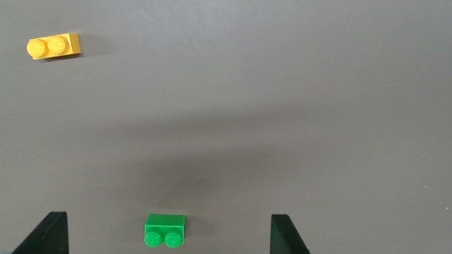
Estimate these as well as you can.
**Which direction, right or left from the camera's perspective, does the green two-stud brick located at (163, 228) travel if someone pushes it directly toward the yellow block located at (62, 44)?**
Left

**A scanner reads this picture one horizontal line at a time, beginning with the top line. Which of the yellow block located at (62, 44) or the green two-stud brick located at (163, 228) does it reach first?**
The yellow block

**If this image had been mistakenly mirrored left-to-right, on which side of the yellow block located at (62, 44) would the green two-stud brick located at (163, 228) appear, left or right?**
Left

